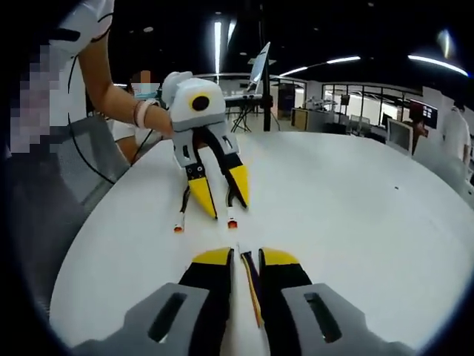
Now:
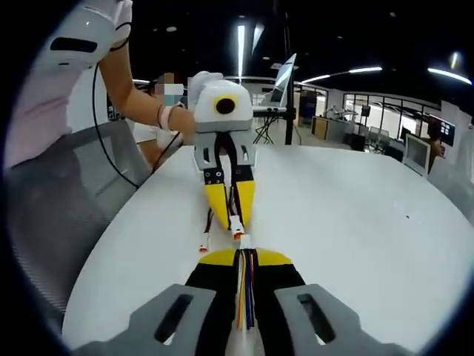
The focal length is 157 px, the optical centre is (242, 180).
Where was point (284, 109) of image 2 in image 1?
[260, 96]
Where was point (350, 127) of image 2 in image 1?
[330, 116]
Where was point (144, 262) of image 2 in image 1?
[119, 250]
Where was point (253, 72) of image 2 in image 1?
[231, 68]
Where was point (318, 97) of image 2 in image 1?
[297, 89]
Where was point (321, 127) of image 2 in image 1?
[301, 119]
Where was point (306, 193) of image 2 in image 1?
[286, 170]
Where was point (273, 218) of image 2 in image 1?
[253, 194]
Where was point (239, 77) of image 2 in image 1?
[217, 74]
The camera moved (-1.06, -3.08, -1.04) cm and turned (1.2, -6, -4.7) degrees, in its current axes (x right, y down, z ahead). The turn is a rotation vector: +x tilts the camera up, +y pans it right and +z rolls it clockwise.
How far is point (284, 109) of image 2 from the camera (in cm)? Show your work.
In image 1: (260, 96)
Lens distortion: too large to triangulate
Depth ≈ 53.9 cm
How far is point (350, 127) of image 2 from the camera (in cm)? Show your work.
In image 1: (330, 116)
Lens distortion: too large to triangulate
Depth ≈ 395.5 cm
